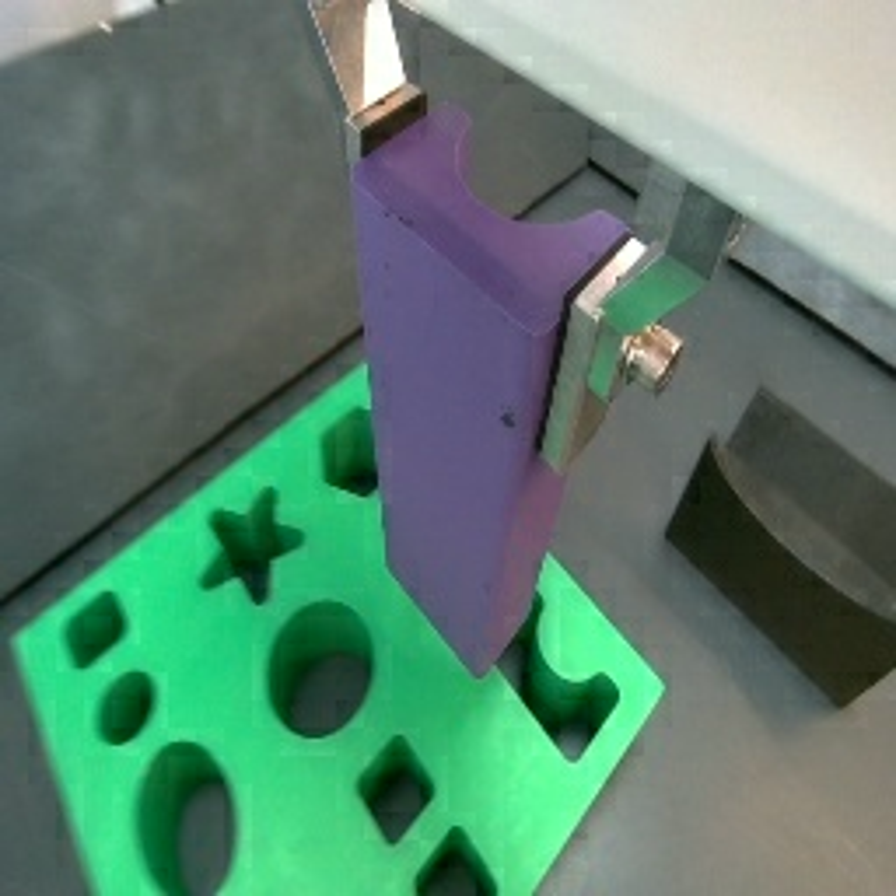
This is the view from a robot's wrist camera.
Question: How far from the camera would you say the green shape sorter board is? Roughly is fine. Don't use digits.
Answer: twenty-seven centimetres

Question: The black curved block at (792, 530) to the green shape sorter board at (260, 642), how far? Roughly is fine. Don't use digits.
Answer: thirty-four centimetres

